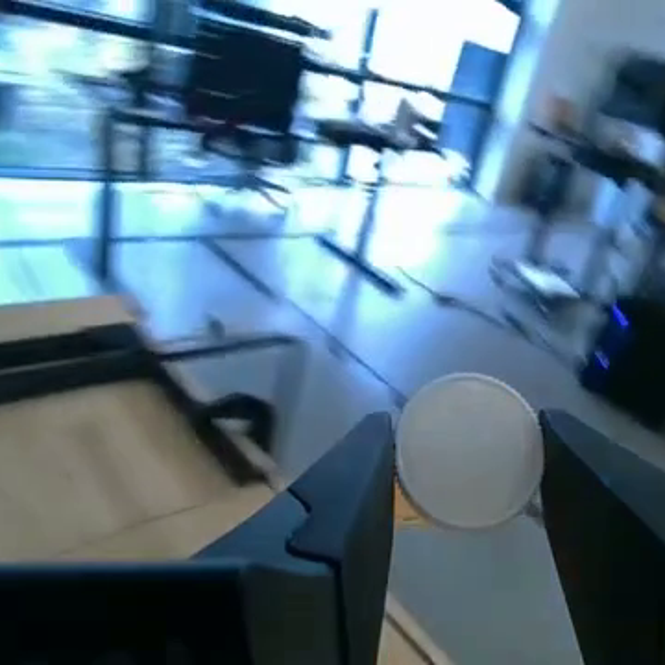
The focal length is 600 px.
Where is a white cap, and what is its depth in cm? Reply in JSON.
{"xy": [470, 435], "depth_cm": 10.2}
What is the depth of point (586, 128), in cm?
353.5
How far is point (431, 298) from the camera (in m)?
3.436
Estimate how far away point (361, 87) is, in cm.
362.8
